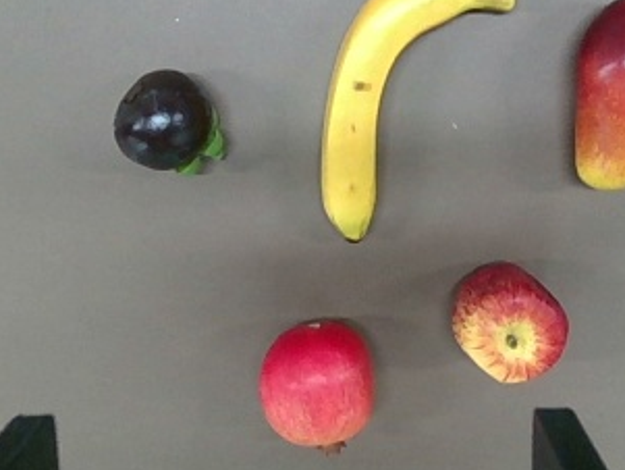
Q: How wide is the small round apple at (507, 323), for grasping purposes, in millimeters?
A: Close to 75 mm.
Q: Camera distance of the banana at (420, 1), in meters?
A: I'd estimate 0.489 m.
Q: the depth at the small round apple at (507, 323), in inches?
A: The camera is 19.2 in from the small round apple at (507, 323).
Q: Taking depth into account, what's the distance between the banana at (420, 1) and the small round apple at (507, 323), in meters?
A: It's about 0.202 m.
